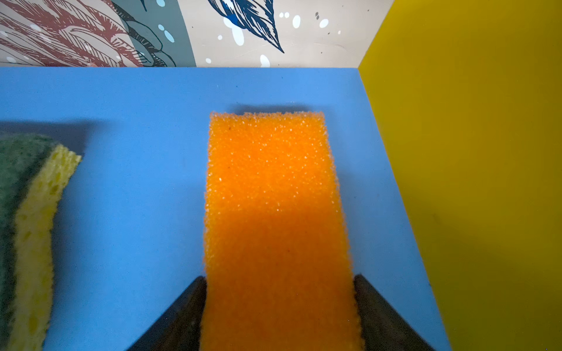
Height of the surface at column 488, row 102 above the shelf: 6.3 cm
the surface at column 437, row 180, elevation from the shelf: 2.8 cm
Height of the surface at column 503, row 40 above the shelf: 7.6 cm
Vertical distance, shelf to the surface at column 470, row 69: 6.3 cm
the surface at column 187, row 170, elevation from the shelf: 0.0 cm
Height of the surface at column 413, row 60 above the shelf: 4.4 cm
